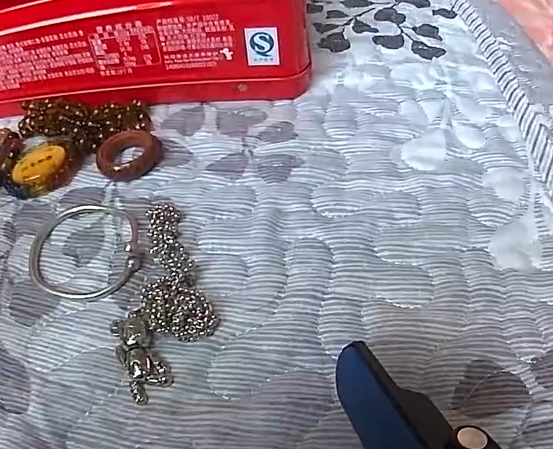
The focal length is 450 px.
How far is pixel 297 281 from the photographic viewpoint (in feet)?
0.491

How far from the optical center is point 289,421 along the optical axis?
0.119m

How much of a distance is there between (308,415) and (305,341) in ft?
0.079

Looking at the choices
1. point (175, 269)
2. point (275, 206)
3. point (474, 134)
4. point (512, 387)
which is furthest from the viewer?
point (474, 134)

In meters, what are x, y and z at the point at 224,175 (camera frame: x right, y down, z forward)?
(-0.021, -0.020, 0.183)

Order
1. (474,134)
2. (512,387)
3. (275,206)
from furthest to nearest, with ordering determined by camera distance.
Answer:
(474,134) → (275,206) → (512,387)

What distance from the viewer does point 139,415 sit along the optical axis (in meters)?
0.119

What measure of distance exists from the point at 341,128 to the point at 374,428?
0.142 m

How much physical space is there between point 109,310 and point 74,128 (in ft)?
0.343

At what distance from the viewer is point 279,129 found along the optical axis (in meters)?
0.204

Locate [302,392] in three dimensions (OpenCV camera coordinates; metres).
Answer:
(0.009, 0.049, 0.125)

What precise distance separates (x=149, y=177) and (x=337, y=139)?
0.278 ft

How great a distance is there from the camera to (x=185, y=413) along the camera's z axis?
0.120 metres

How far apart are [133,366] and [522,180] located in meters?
0.175

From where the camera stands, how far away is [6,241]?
0.163 metres

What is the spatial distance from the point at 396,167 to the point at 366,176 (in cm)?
1.5

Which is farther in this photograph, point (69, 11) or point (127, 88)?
point (127, 88)

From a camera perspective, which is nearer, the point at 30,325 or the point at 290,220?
the point at 30,325

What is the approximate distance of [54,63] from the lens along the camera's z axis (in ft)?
0.653

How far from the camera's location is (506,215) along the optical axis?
0.547 feet

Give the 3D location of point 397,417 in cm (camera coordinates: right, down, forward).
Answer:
(2.6, 3.8, 8.2)

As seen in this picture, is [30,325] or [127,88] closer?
[30,325]

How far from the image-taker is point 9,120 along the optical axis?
0.225 meters
